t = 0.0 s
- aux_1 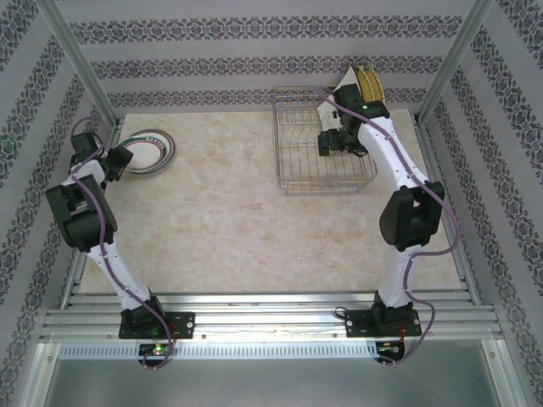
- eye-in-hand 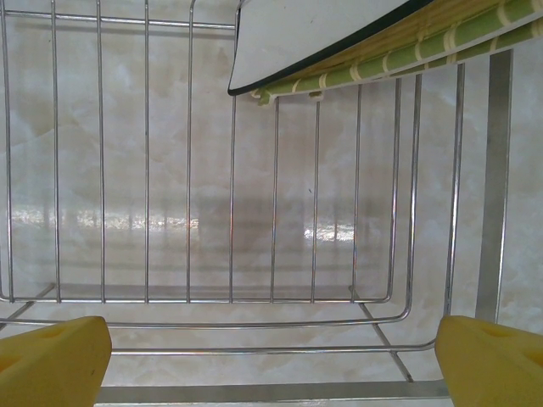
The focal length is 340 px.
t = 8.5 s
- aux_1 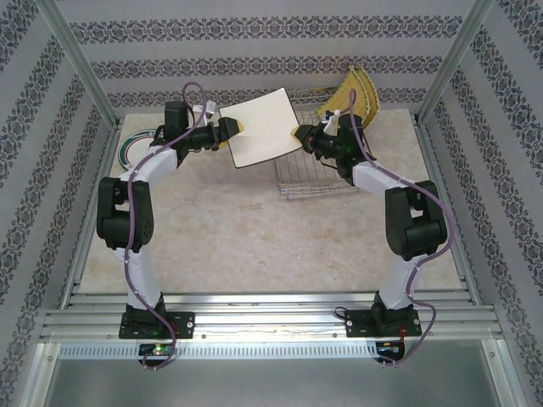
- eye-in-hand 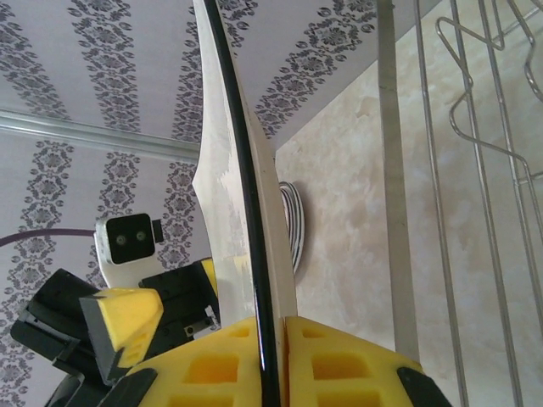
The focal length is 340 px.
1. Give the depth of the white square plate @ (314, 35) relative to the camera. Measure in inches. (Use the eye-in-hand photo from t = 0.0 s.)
Roughly 6.2 inches
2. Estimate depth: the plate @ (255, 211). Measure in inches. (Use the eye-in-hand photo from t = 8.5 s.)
Roughly 2.9 inches
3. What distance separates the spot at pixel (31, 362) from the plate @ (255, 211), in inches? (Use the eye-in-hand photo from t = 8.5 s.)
Roughly 29.9 inches
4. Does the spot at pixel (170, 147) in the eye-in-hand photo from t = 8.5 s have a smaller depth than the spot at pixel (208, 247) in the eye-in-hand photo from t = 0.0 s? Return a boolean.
False
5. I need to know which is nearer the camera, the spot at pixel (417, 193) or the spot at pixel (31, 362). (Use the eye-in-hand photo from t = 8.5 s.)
The spot at pixel (417, 193)
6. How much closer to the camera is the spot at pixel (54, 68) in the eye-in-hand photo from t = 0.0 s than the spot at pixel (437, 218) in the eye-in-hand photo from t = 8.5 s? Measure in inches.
2.0 inches
